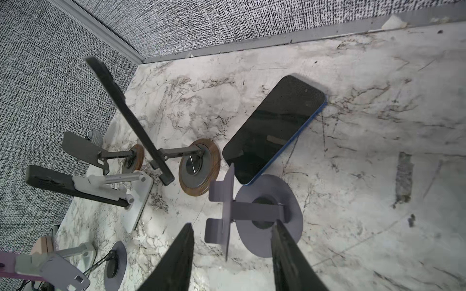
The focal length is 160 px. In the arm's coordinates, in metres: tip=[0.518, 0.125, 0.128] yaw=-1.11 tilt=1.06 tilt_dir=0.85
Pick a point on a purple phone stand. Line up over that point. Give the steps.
Purple phone stand: at (267, 214)
Going straight down, the gripper lands at: (282, 229)
Offset right in the picture ≈ -0.005 m
Offset up in the picture ≈ 0.013 m
Picture right, in the arm's axes = (cos(yaw), sin(yaw)) = (cos(-1.11), sin(-1.11)) = (0.445, -0.896)
Picture up, in the arm's axes = (-sin(yaw), cos(yaw)) = (0.896, 0.445)
Move = offset right × picture right + offset up × picture up = -0.005 × (0.445, -0.896) + 0.013 × (0.896, 0.445) = (0.009, 0.010) m
Target = tip + move = (0.518, 0.125) + (0.009, 0.010) = (0.527, 0.135) m
Distance to move = √(0.009² + 0.010²) = 0.013 m
Lined up to begin with (within 0.02 m)? 0.013 < 0.02, so yes
